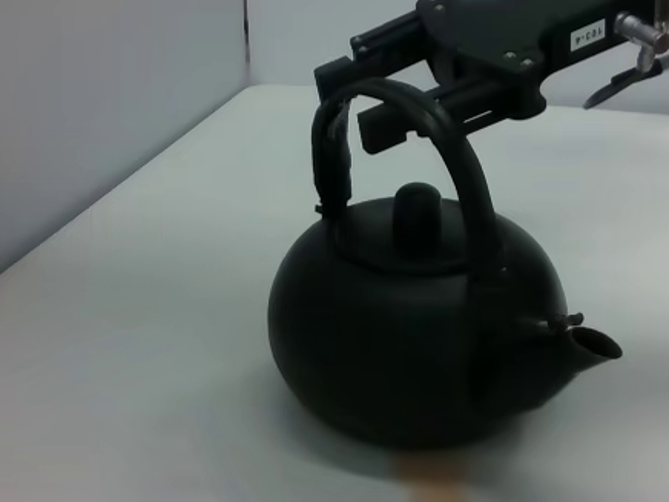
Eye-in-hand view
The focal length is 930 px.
<question>The surface at (622, 300) is how far from the camera? Roughly is fine.</question>
<answer>Approx. 535 mm</answer>
<question>The surface at (255, 335) is how far from the camera? Roughly is fine.</question>
<answer>Approx. 506 mm</answer>
<question>The surface at (500, 317) is how far from the camera? Roughly is fine.</question>
<answer>Approx. 360 mm</answer>
